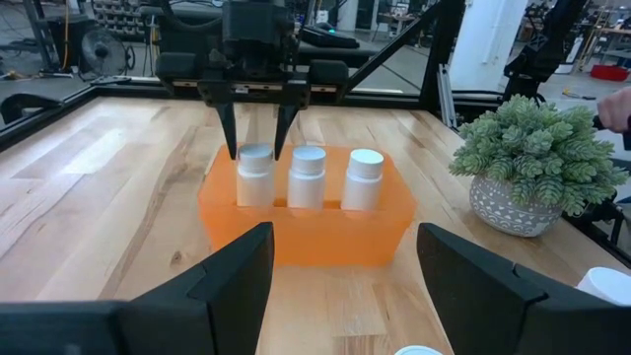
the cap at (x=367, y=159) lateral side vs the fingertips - Right
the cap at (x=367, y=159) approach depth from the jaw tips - 0.206 m
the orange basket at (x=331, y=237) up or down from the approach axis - Down
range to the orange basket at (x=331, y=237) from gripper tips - 0.174 m
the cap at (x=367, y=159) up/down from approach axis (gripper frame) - 0.032 m down
